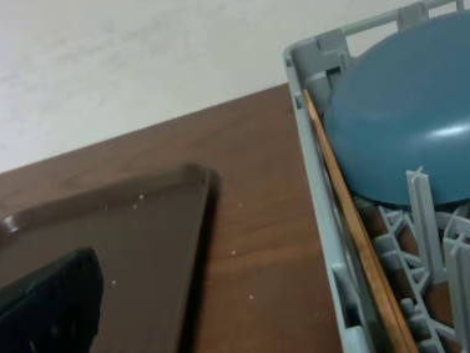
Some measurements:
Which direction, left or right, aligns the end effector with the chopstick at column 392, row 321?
Right.
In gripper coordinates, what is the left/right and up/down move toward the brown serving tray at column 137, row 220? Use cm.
Left: 16.7 cm, then down: 19.2 cm.
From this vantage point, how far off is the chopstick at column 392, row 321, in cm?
About 18.6 cm.
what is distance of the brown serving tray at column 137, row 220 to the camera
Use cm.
About 42.9 cm.
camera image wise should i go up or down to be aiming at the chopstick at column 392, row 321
Down.
